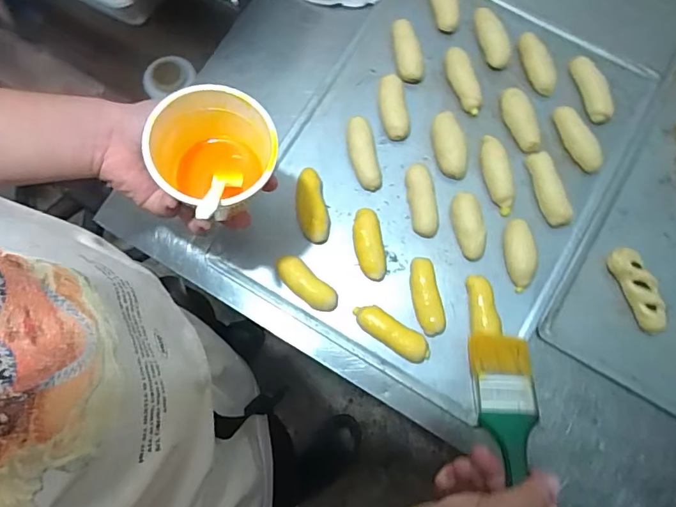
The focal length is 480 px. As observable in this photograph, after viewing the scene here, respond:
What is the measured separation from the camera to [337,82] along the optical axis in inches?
21.85

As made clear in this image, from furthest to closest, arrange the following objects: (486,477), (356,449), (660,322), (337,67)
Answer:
(356,449) > (337,67) > (660,322) > (486,477)

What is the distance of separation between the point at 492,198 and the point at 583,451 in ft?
0.87

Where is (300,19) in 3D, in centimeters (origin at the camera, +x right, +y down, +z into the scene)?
(-4.5, -28.1, 57.9)

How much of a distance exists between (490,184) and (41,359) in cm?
43.1

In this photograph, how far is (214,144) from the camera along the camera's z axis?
1.357 feet

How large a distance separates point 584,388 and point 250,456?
0.33 meters

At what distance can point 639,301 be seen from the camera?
0.48 m

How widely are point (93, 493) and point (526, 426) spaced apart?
31.6cm

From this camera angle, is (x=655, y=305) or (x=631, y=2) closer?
(x=655, y=305)

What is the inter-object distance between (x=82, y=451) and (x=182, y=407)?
9.3 centimetres

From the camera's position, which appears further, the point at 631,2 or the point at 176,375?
the point at 631,2

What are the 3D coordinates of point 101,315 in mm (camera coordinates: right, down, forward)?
(-134, 35, 273)

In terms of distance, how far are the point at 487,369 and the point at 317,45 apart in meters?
0.41

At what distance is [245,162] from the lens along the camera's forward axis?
430mm

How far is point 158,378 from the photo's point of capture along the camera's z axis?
0.992ft

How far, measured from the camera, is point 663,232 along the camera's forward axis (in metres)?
0.51

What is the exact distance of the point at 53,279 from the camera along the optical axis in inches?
9.88

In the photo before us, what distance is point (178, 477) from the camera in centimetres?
32.6

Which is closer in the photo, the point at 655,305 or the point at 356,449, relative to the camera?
the point at 655,305

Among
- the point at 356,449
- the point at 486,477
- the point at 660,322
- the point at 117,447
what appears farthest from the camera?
the point at 356,449

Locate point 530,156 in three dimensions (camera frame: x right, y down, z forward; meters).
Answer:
(0.208, -0.106, 0.523)

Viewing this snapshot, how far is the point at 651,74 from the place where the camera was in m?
0.55
